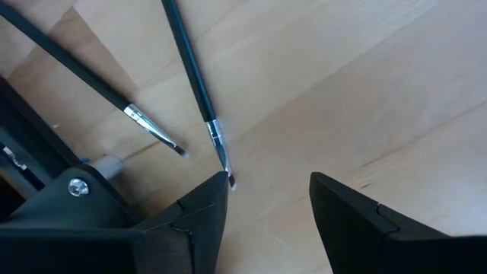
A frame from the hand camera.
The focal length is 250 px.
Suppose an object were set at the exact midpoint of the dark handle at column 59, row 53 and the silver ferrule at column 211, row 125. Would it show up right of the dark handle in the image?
yes

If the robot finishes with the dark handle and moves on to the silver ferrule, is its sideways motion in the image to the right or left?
right

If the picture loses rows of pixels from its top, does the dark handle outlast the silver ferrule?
no

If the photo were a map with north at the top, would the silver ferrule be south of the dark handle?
yes

